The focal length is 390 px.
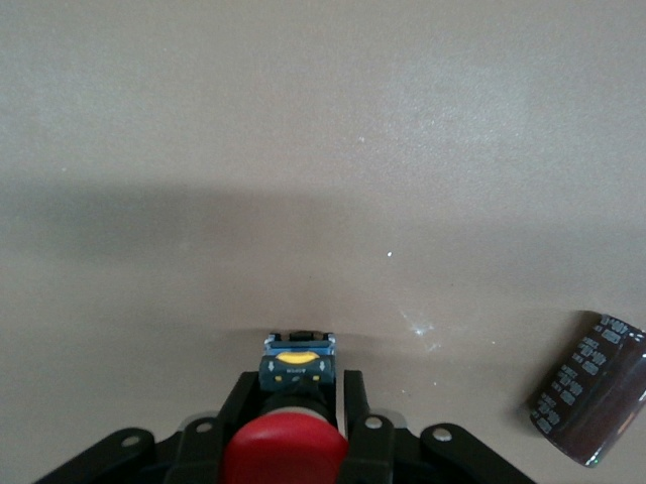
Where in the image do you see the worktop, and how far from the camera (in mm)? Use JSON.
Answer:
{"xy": [304, 121], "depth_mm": 160}

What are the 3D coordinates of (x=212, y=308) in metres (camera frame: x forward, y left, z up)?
(0.173, 0.050, -0.027)

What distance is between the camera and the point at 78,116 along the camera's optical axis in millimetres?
157

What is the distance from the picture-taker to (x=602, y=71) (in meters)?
0.160

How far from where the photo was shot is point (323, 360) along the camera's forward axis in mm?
144

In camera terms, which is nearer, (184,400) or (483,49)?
(483,49)

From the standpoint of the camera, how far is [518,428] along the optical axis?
189 millimetres

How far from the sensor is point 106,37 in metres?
0.152

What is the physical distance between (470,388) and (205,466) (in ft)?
0.445

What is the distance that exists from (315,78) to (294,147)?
0.095 feet

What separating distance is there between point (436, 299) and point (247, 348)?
0.088 m

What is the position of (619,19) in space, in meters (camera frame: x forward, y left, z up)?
(0.157, -0.118, 0.091)

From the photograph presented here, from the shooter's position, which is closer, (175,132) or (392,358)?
(175,132)

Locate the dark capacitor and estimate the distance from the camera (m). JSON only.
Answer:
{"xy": [590, 404], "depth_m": 0.164}

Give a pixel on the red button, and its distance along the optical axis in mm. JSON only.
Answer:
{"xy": [278, 452], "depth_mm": 105}

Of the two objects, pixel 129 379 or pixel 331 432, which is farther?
pixel 129 379

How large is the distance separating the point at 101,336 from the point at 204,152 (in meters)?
0.095

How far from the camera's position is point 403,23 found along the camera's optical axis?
15.5 centimetres

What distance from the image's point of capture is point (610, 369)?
162 millimetres

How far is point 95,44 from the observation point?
152 millimetres
